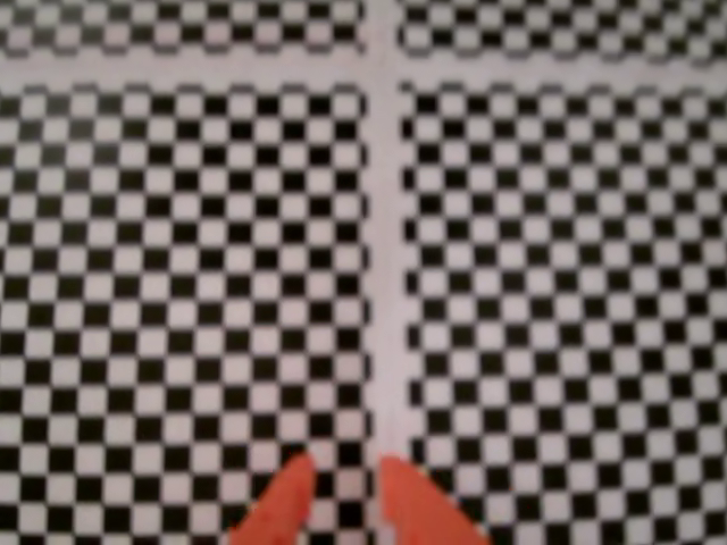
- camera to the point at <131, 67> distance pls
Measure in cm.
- Its depth is about 9.3 cm.
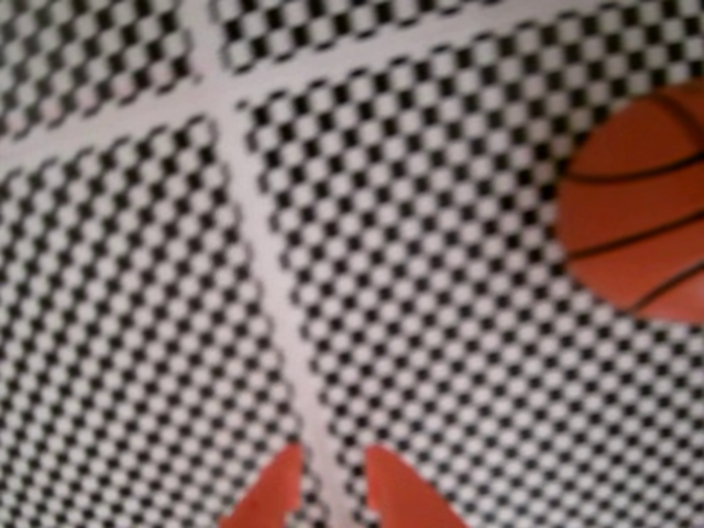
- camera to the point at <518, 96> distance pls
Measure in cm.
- Its depth is about 11.7 cm.
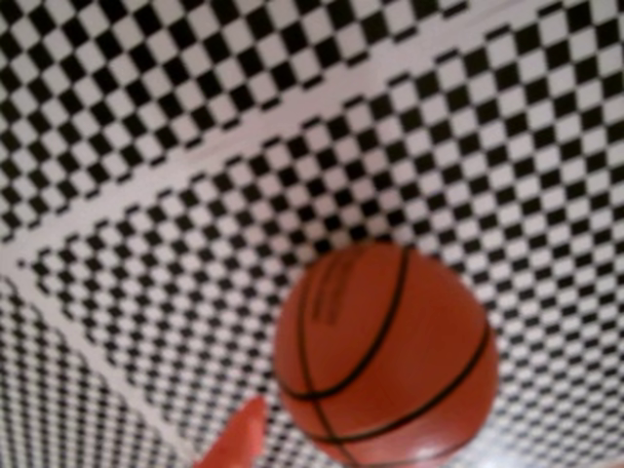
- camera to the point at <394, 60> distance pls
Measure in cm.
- Its depth is about 8.7 cm.
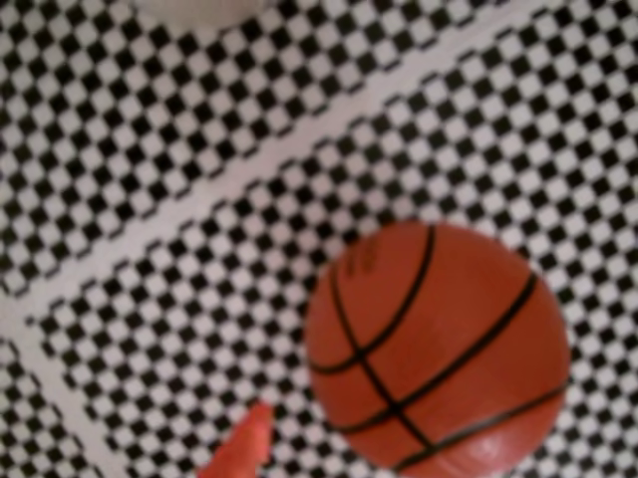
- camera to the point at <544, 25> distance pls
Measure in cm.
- Its depth is about 10.6 cm.
